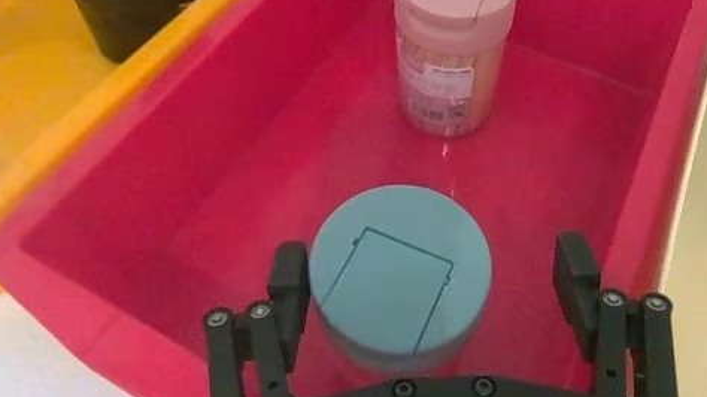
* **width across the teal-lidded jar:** 2.0 inches.
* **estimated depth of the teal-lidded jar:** 6.0 inches.
